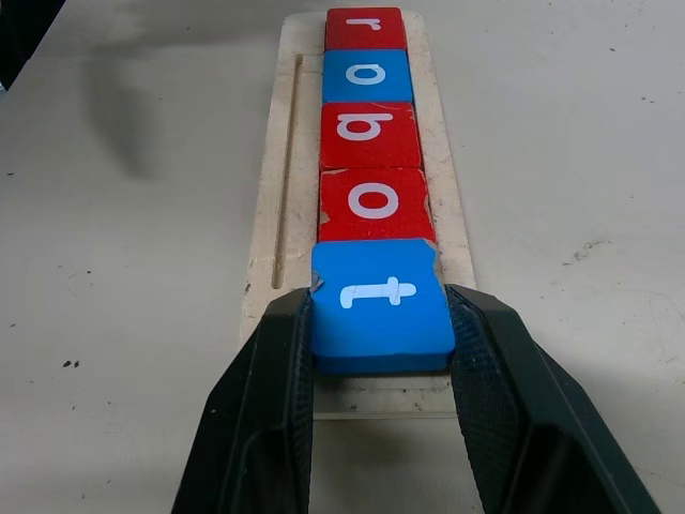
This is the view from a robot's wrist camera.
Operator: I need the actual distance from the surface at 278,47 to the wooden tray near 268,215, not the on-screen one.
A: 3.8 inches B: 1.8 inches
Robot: A
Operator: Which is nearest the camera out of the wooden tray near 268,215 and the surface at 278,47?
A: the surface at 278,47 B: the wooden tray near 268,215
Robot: B
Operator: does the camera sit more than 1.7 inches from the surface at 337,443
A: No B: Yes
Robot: B
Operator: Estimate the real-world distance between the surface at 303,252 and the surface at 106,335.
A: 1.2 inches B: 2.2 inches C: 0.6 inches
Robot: B
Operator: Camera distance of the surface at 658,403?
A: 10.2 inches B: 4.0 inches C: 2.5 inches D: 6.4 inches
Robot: B
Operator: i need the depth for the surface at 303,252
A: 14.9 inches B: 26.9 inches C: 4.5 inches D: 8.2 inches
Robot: C
